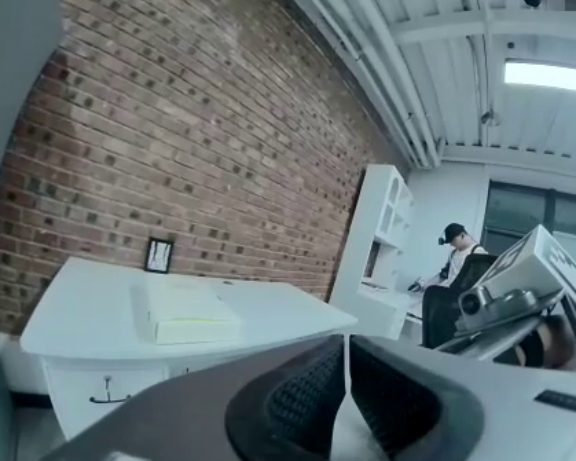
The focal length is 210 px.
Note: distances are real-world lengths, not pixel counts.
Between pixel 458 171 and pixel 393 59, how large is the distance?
1.984 m

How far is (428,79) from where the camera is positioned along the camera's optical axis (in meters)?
1.493

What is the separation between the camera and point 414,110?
1599mm

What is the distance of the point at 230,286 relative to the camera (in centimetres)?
106.7

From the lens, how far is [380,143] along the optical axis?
6.688ft

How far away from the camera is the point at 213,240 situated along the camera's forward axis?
112.5 cm

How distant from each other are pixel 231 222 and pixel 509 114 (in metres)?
2.873

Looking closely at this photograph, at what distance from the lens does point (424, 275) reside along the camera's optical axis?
228.0 cm

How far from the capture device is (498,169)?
72.78 inches

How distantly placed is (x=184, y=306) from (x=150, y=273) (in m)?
0.476

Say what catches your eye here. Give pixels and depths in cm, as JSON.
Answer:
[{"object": "folder", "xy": [184, 314], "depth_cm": 52.7}]

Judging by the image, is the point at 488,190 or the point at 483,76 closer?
the point at 483,76

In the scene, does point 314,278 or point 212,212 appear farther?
point 314,278

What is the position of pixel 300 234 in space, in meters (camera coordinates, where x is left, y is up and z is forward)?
(-0.088, -0.030, 1.526)

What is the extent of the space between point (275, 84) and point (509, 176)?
307.8 cm

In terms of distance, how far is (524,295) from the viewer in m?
0.079

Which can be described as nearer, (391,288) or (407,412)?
(407,412)

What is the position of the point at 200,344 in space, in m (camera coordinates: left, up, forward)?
(0.245, -0.296, 0.517)
